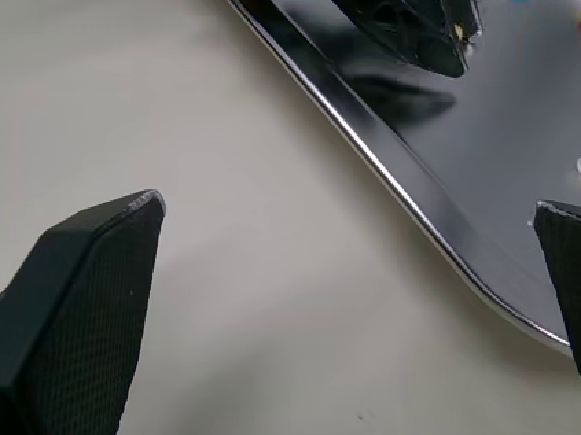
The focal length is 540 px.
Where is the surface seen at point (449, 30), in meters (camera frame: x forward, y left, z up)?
(0.163, -0.050, 0.059)

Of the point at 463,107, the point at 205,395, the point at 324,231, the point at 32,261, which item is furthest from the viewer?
the point at 463,107

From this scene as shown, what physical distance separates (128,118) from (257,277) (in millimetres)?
69

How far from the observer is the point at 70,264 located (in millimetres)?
69

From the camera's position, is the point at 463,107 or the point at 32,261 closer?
the point at 32,261

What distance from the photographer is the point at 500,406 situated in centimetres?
12.5

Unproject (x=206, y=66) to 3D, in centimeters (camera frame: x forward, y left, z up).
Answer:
(18.3, 2.9, 5.2)

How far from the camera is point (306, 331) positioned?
134 mm

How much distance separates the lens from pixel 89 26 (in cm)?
19.0

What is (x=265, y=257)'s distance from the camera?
145mm

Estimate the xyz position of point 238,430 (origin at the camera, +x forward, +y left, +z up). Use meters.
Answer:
(0.121, 0.011, -0.046)

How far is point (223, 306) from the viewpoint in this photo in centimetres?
13.6

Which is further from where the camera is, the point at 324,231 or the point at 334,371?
the point at 324,231

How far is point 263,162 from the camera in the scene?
0.532 ft

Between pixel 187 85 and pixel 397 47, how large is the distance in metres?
0.071

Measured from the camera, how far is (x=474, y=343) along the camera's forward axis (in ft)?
0.438

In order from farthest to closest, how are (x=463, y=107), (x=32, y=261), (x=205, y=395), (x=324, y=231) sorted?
(x=463, y=107)
(x=324, y=231)
(x=205, y=395)
(x=32, y=261)

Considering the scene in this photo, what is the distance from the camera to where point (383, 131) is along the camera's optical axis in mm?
150

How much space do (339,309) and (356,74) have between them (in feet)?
0.287

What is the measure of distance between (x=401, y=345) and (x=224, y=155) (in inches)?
2.95

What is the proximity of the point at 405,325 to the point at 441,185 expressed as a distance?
0.046m

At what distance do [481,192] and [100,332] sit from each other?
0.398ft

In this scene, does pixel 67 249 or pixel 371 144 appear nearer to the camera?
pixel 67 249
